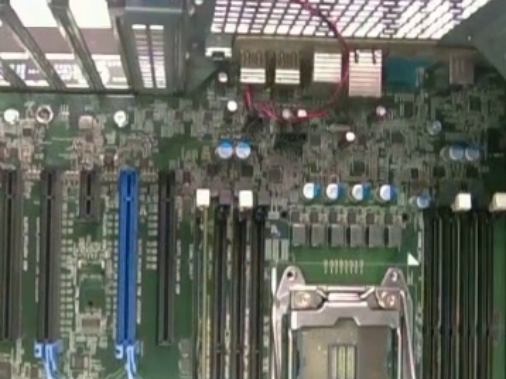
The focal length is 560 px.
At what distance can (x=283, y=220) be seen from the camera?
30.7 centimetres

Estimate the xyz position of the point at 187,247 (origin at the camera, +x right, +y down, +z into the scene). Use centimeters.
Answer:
(-3.6, 3.1, 29.8)

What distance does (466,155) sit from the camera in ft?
1.05

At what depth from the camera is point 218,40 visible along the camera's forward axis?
280 mm

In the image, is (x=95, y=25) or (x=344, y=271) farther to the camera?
(x=344, y=271)

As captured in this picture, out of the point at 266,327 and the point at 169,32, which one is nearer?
the point at 169,32

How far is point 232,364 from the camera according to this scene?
293 millimetres

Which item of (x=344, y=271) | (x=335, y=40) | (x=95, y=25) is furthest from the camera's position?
(x=344, y=271)

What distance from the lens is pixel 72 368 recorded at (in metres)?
0.28

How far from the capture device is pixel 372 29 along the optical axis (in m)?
0.28

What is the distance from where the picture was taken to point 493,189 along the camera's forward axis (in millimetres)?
326

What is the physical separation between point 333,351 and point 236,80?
0.16 metres

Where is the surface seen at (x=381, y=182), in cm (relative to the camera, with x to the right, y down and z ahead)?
(7.0, -0.3, 31.7)

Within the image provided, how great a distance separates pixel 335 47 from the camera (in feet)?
0.95

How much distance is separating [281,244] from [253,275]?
0.02 meters

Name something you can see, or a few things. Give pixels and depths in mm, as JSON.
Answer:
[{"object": "pale green strip", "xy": [206, 327], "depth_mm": 294}]

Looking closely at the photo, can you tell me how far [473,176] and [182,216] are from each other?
163 millimetres
